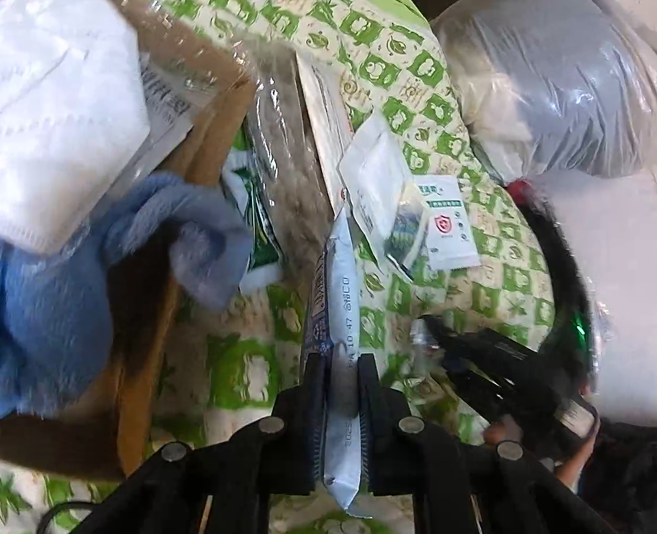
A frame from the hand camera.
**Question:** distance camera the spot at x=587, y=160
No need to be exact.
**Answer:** Around 39cm

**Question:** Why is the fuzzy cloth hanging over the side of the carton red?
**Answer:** The fuzzy cloth there is actually blue, not red.

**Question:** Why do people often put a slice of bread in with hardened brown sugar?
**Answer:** The sugar takes up moisture from the bread and softens again.

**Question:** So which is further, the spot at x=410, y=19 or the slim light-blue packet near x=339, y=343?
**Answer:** The spot at x=410, y=19

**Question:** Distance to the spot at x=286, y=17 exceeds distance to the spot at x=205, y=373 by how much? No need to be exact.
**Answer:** Around 9cm

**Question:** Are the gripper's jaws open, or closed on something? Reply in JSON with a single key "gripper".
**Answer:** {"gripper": "closed on something"}

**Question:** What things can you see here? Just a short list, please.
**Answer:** Gripper, packets, cardboard box, blue cloth, patterned sheet, plastic bag

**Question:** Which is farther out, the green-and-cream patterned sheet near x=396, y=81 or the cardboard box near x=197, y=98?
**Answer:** The green-and-cream patterned sheet

